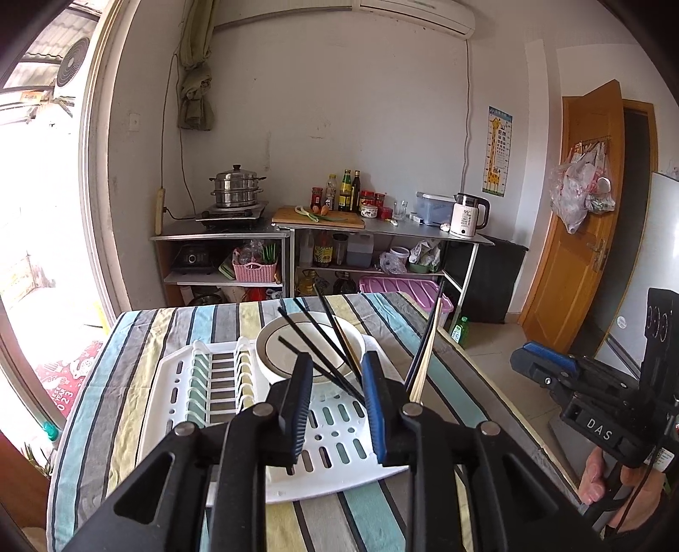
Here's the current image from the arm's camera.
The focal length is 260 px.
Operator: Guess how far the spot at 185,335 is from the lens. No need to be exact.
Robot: around 0.5 m
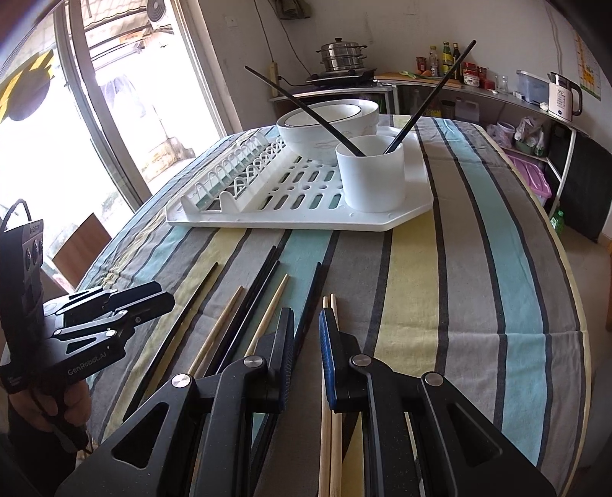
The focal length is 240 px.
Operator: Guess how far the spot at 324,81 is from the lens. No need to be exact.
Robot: around 1.0 m
